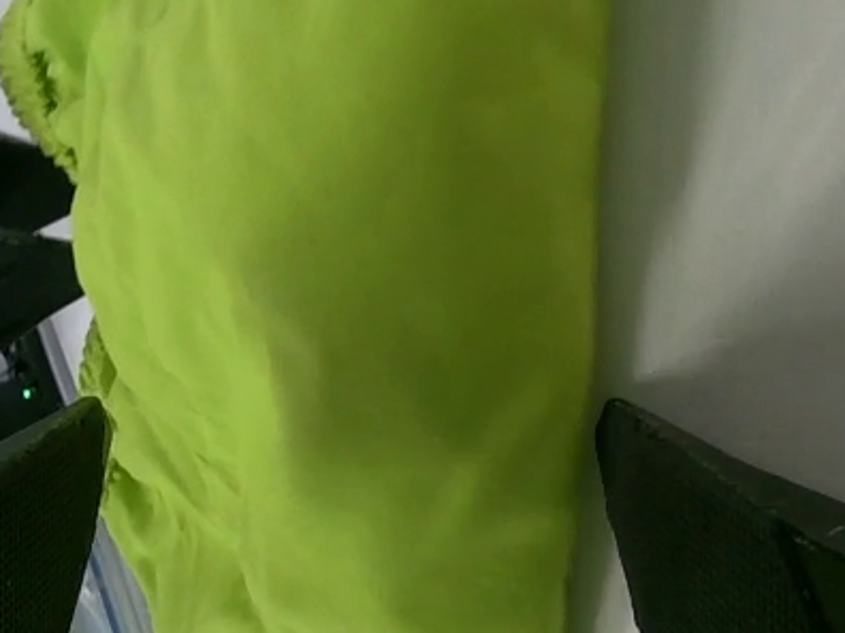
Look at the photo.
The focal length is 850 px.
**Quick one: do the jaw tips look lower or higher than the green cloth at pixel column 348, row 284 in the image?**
The jaw tips are lower in the image.

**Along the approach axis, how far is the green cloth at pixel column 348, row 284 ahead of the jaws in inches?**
Something like 0.5 in.

